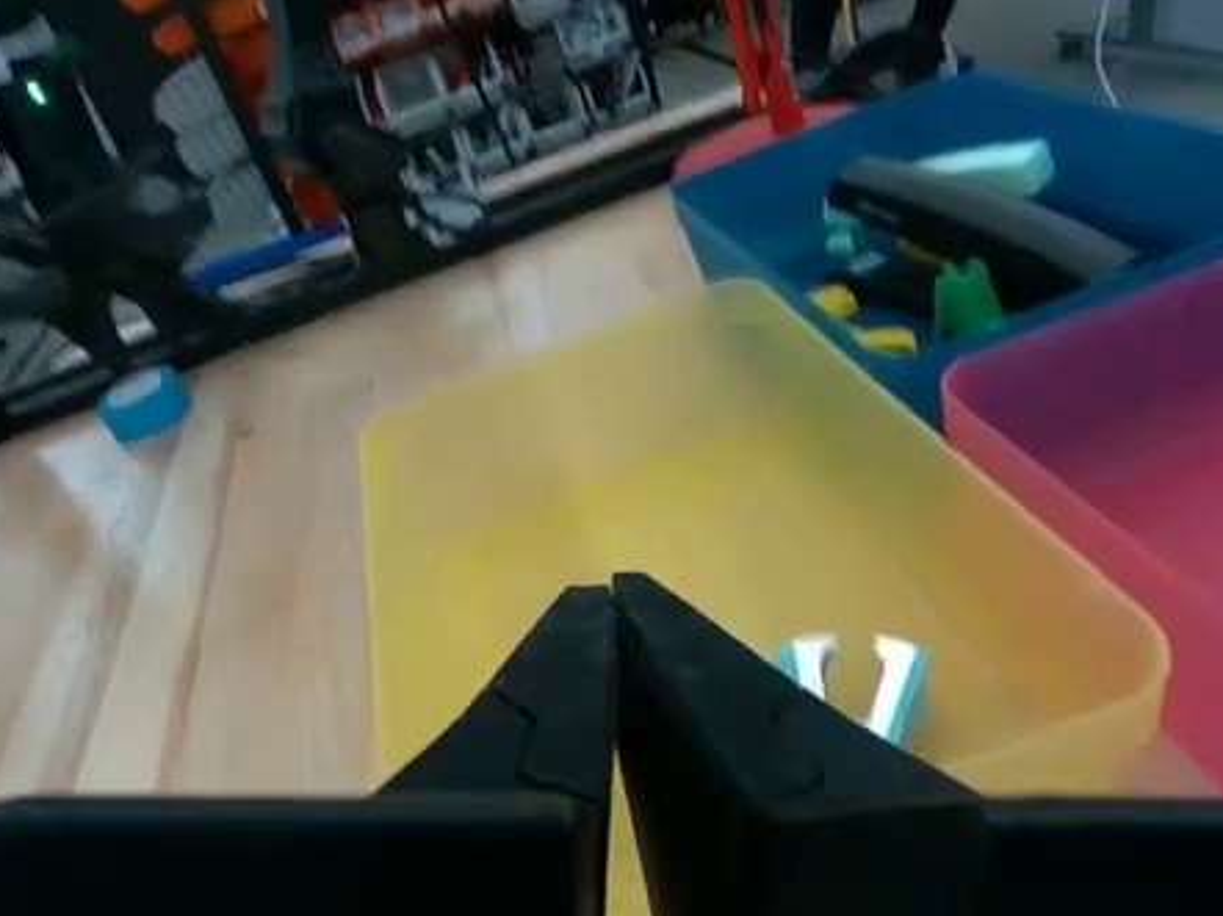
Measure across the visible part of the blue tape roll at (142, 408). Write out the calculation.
Actual size ≈ 6.0 cm
Opposite edges: (104, 421), (186, 388)
Apparent size = √((186 - 104)² + (421 - 388)²) = 88 px
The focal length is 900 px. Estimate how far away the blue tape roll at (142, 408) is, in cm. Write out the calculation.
Distance from the camera = focal length · actual size / apparent size = 900 · 6.0 / 88 = 61.4 cm
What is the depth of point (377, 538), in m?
0.328
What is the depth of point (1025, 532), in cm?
23.6
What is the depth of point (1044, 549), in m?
0.230
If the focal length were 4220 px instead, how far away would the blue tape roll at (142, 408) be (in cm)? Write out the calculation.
Distance from the camera = focal length · actual size / apparent size = 4220 · 6.0 / 88 = 287.7 cm
